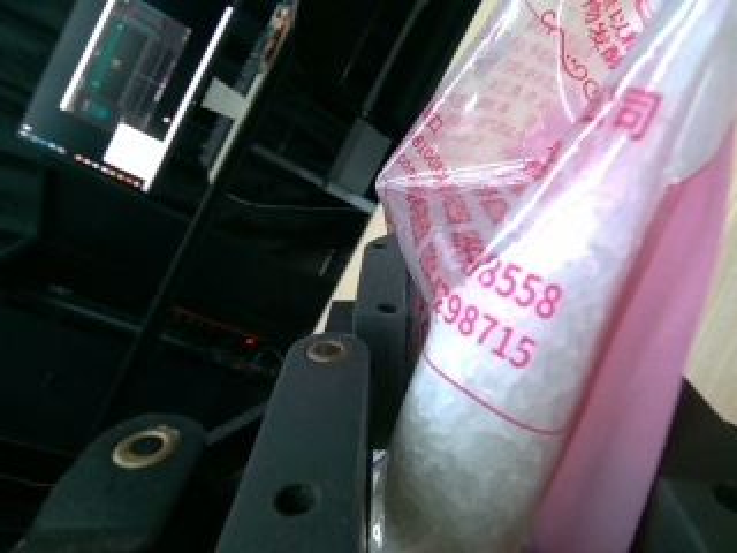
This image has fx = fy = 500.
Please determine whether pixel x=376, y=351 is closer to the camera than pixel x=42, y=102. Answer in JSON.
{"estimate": true}

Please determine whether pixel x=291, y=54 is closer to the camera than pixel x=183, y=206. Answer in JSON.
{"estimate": true}

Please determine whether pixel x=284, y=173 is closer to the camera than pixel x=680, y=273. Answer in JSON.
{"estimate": false}

